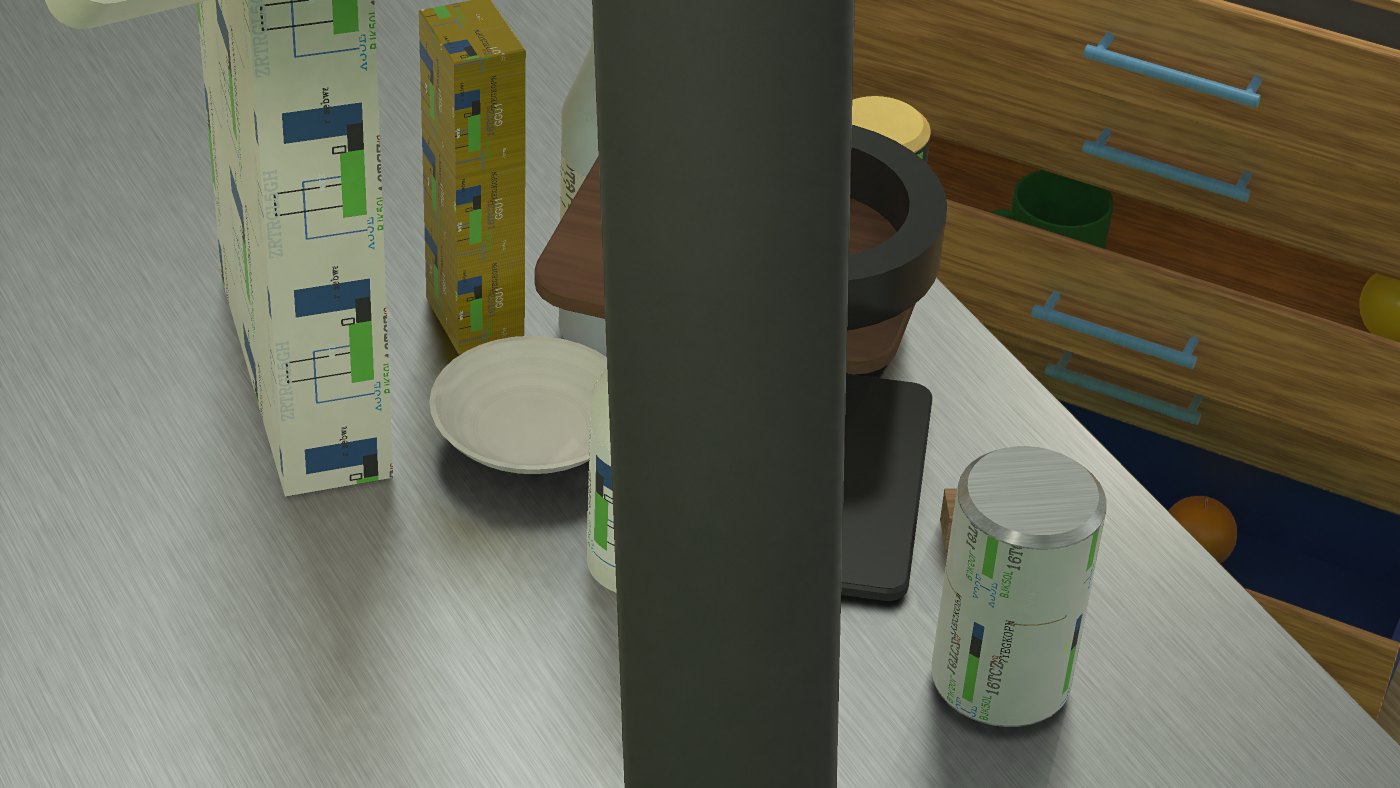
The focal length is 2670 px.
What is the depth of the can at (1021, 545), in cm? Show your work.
Actual span: about 13.2 cm
Edge pixels: (987, 723), (1041, 448)
Span in pixels = sqrt((1041 - 987)^2 + (723 - 448)^2) = 280 px
Depth = focal length * actual span / span in pixels = 2670 * 13.2 / 280 = 125.9 cm
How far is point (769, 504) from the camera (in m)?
0.74
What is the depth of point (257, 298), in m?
1.30
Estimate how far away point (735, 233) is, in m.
0.69
